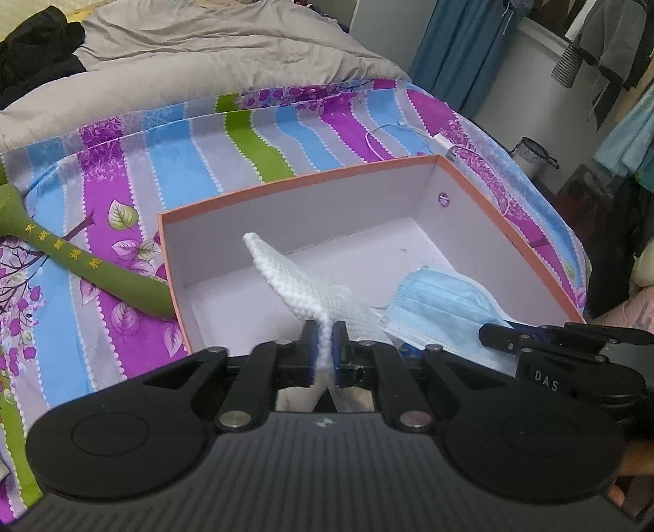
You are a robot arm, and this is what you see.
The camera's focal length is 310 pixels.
Question: dist the spot at (573,377) to the spot at (229,39), in cm? Format: JSON
Answer: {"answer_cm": 89.3}

Question: ok so the spot at (492,210) and the spot at (288,150), which one is further away from the camera in this shot
Format: JSON
Answer: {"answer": "spot at (288,150)"}

Question: Report the depth value at the spot at (200,267). Answer in cm. Format: JSON
Answer: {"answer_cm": 30.5}

Question: Tell me which of the spot at (573,377) and the spot at (260,464) is more distant from the lens. Format: JSON
Answer: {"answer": "spot at (573,377)"}

Question: dist the spot at (492,210) to the spot at (405,132), in cm? Format: JSON
Answer: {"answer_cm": 35.1}

Question: So how far away from us is the spot at (229,39) in this picture, in cm? Format: JSON
Answer: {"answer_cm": 61.8}

